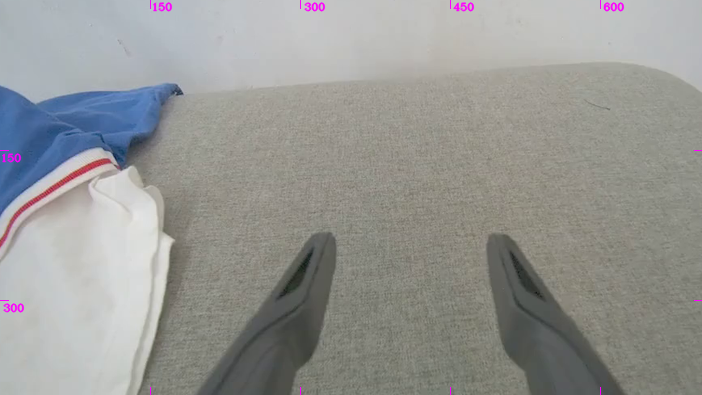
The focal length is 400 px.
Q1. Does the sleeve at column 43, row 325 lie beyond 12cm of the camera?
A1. yes

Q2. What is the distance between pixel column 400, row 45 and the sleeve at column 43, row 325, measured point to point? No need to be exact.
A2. 39cm

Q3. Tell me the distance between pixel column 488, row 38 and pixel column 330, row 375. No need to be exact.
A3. 40cm

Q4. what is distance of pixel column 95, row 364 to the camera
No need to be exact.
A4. 18cm

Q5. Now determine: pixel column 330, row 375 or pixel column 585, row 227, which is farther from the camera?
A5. pixel column 585, row 227

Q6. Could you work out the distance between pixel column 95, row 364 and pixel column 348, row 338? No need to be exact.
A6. 10cm

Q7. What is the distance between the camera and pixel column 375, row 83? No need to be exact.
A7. 35cm

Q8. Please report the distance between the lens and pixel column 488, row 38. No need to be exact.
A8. 43cm

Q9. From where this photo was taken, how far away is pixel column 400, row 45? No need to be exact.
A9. 44cm

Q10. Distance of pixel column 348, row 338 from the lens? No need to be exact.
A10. 17cm

